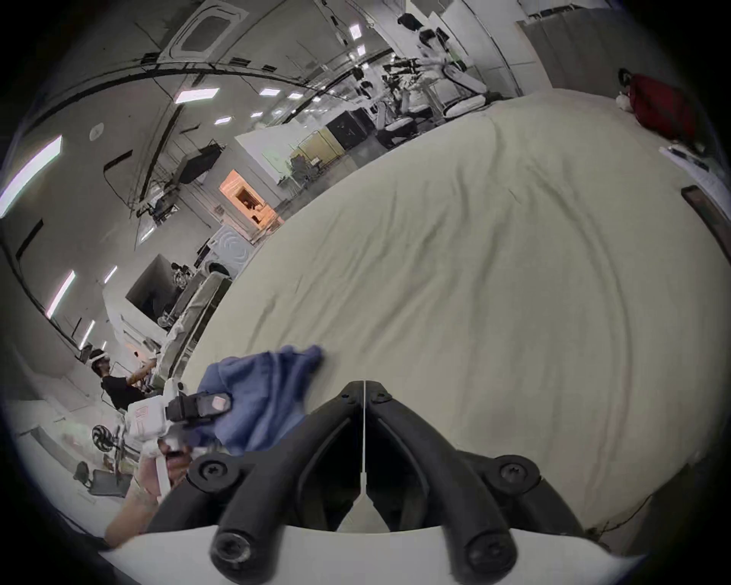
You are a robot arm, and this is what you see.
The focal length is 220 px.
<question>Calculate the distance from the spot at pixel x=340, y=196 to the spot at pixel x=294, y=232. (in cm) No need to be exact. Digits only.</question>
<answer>23</answer>
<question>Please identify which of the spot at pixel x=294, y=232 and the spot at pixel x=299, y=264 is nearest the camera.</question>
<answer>spot at pixel x=299, y=264</answer>
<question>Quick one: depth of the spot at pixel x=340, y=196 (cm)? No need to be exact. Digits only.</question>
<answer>76</answer>
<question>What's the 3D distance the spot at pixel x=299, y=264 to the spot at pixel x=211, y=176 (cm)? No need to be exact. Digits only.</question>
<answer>843</answer>
